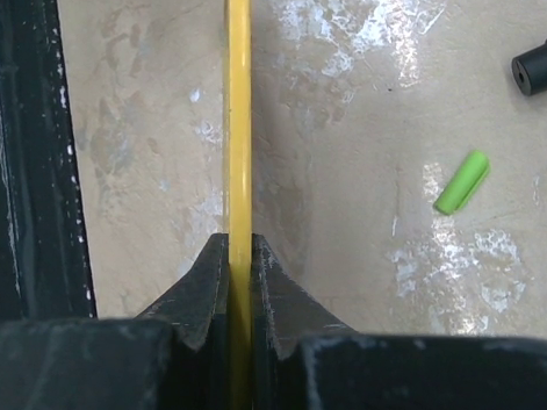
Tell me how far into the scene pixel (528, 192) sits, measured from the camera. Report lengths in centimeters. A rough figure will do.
28 cm.
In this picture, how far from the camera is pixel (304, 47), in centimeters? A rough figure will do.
32 cm.
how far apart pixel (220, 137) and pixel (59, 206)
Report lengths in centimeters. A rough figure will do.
14 cm.
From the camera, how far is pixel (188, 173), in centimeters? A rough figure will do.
33 cm.
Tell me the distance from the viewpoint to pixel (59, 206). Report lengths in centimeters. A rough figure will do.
35 cm.
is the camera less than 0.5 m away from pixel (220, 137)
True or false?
True.
